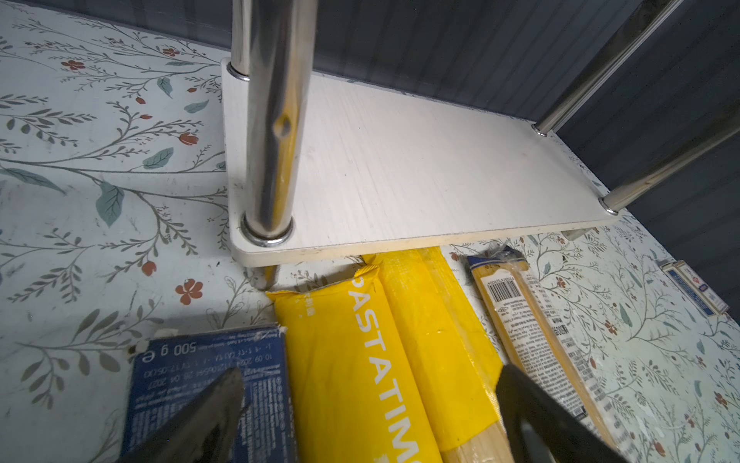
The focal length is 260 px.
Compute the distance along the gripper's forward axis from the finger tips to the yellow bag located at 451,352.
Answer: roughly 74 millimeters
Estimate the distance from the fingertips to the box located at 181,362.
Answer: roughly 102 millimeters
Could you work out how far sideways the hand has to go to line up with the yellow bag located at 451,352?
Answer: 61 millimeters right
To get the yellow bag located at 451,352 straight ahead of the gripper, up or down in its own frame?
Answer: down
